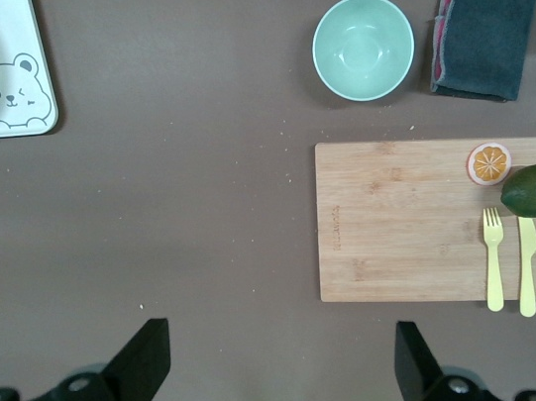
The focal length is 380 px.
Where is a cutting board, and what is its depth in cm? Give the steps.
Position in the image: (400, 204)
Endpoints: (438, 140), (443, 300)
Size in the image = sqrt((443 - 438)**2 + (300 - 140)**2) = 160 px
Actual size ~ 23.7 cm
Distance = focal length * actual size / size in the image = 380 * 23.7 / 160 = 56.3 cm
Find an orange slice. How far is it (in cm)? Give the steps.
Position in the image: (490, 158)
Endpoints: (468, 163), (510, 163)
Size in the image = 510 - 468 = 42 px
Actual size ~ 5.6 cm
Distance = focal length * actual size / size in the image = 380 * 5.6 / 42 = 50.7 cm
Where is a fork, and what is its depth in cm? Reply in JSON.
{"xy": [492, 228], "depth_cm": 52.2}
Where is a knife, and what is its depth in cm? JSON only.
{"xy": [525, 224], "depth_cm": 52.6}
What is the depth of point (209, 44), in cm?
51.5
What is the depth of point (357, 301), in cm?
57.5
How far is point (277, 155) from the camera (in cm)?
54.5
